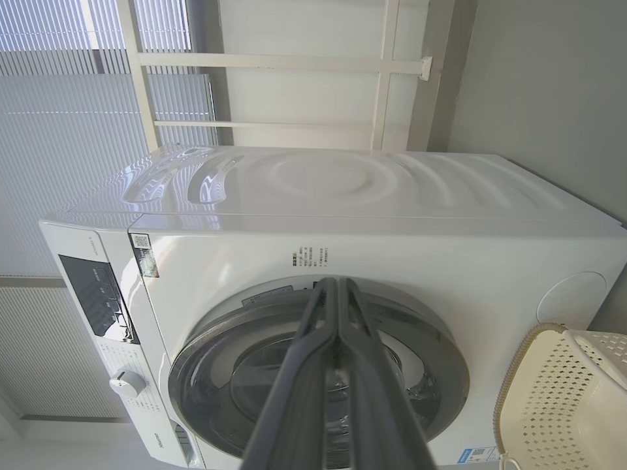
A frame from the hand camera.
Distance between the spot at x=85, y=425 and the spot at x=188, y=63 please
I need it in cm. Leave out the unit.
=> 207.3
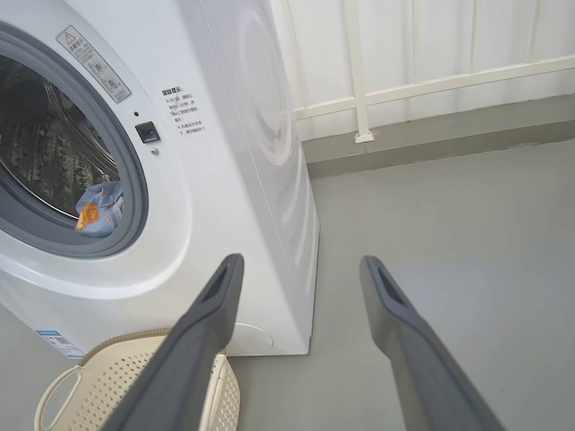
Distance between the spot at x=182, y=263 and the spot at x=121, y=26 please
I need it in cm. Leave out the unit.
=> 28.0
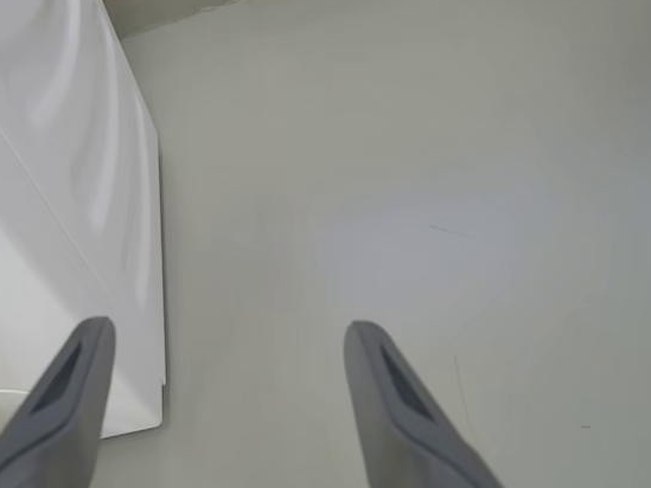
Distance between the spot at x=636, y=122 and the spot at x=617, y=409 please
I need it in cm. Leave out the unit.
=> 28.9
